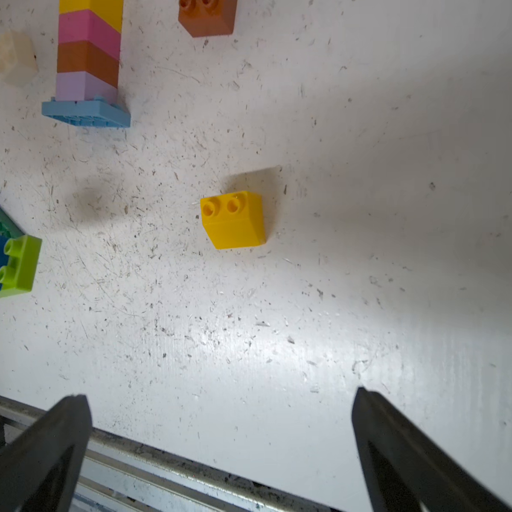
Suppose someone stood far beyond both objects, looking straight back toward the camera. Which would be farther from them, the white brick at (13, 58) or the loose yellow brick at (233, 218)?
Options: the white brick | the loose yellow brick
the loose yellow brick
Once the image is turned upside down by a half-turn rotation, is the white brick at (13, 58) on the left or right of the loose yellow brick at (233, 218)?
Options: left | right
right
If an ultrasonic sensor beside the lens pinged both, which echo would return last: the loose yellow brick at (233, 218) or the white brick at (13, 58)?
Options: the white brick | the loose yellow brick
the white brick
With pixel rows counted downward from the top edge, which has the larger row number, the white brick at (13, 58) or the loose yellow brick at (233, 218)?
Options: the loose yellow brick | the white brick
the loose yellow brick
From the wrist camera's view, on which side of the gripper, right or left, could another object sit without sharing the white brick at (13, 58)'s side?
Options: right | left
right
